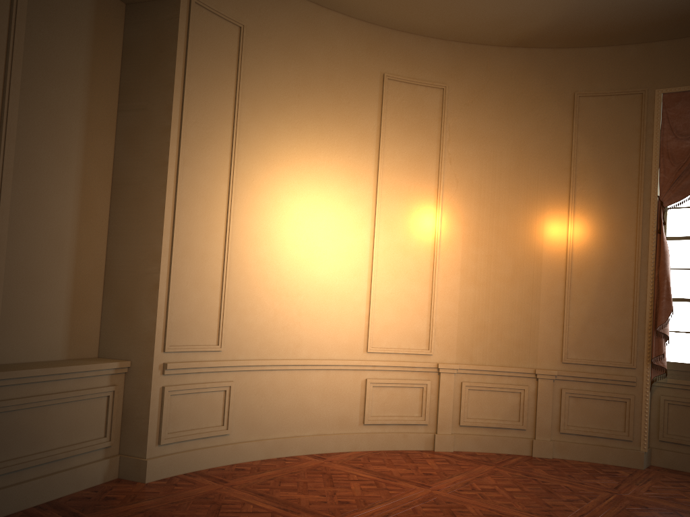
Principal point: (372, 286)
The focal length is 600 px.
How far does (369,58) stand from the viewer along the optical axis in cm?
598

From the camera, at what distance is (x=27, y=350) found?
4085mm

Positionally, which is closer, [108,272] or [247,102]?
[108,272]

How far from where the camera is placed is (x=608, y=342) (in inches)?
237

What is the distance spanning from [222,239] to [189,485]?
6.43ft

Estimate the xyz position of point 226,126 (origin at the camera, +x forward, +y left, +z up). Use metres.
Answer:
(5.04, 1.23, 1.35)

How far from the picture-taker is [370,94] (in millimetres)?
5985

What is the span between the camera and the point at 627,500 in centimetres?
475

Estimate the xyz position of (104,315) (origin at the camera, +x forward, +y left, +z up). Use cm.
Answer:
(469, 210, -23)

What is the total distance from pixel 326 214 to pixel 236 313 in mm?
1316

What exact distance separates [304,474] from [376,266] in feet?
6.94

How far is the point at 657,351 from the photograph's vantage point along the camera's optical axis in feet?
18.9

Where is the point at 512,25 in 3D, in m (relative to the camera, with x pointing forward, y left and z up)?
(5.88, -1.38, 2.56)

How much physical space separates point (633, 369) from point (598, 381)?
356mm

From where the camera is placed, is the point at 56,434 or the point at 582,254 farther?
the point at 582,254

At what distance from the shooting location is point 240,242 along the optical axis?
5.17 metres

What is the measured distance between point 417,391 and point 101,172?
3.54 meters

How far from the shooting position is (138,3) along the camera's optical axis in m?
4.76

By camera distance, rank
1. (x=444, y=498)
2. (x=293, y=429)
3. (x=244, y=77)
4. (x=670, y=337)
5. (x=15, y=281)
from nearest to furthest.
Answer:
(x=15, y=281)
(x=444, y=498)
(x=244, y=77)
(x=293, y=429)
(x=670, y=337)

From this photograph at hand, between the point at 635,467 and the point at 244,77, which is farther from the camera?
the point at 635,467

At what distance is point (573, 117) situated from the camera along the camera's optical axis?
6.23 m

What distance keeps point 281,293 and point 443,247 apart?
179 cm

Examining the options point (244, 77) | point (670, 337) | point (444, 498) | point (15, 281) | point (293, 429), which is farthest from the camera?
point (670, 337)
